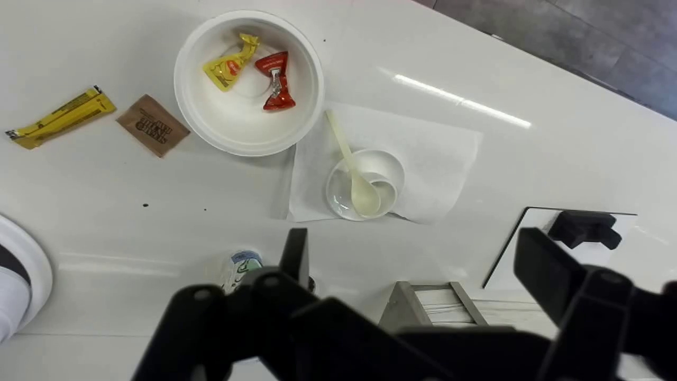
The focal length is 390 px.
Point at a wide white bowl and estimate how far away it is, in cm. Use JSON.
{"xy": [247, 131], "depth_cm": 45.9}
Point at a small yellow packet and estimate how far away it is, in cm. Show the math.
Position in the image: (222, 69)
Opposite edges: (212, 81), (258, 41)
Apparent size = sqrt((258 - 212)^2 + (81 - 41)^2) = 61 px
Actual size: about 6.8 cm
Depth = focal length * actual size / apparent size = 390 * 6.8 / 61 = 43.5 cm
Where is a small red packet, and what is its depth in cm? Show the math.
Position in the image: (271, 64)
Opposite edges: (271, 55), (279, 109)
Apparent size = sqrt((279 - 271)^2 + (109 - 55)^2) = 55 px
Actual size: about 6.2 cm
Depth = focal length * actual size / apparent size = 390 * 6.2 / 55 = 44.0 cm
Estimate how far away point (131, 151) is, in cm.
46.5
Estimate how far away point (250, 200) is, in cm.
54.4
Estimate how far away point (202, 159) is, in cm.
49.3
